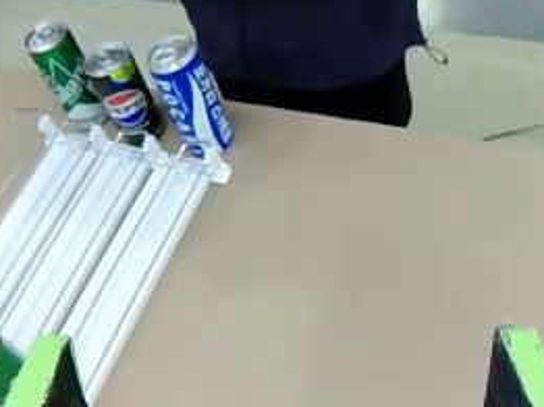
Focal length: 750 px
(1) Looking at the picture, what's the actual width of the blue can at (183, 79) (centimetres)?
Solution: 5.3 centimetres
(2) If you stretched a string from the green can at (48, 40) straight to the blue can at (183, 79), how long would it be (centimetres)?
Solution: 17.5 centimetres
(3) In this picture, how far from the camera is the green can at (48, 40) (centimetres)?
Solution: 76.6 centimetres
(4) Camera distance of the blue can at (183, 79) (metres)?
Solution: 0.704 metres
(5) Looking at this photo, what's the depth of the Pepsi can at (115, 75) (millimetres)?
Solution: 738 millimetres
